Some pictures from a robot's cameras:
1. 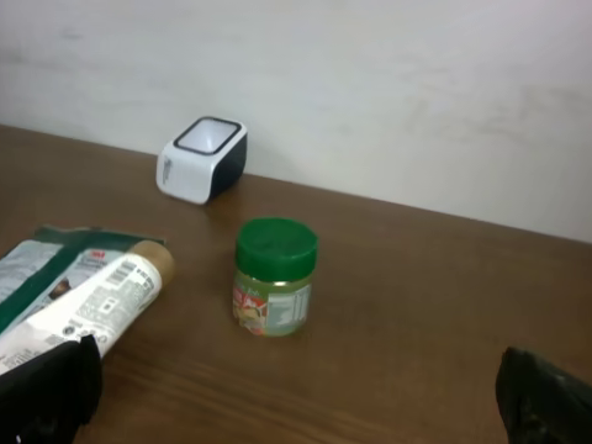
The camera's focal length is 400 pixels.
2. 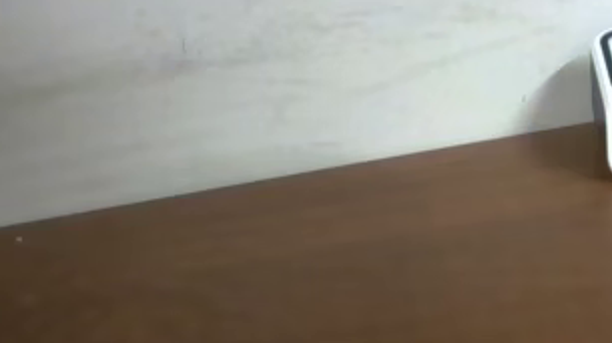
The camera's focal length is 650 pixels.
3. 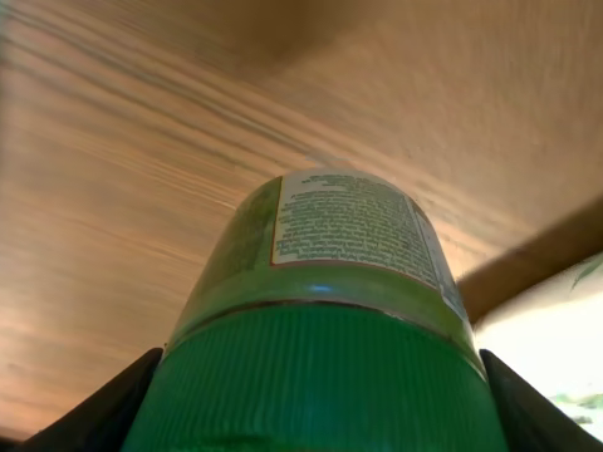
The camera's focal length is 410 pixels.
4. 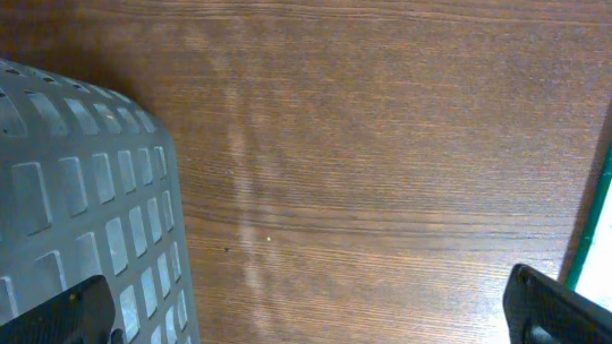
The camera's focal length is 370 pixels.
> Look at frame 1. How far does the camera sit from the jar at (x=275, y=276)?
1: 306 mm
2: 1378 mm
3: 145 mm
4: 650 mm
1
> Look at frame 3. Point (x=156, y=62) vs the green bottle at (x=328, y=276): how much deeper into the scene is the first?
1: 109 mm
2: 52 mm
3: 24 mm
1
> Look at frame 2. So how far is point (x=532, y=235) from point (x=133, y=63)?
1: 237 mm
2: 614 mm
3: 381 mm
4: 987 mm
3
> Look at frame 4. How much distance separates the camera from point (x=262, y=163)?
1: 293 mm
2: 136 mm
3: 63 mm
1
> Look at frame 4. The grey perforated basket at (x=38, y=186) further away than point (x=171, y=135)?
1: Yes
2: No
2
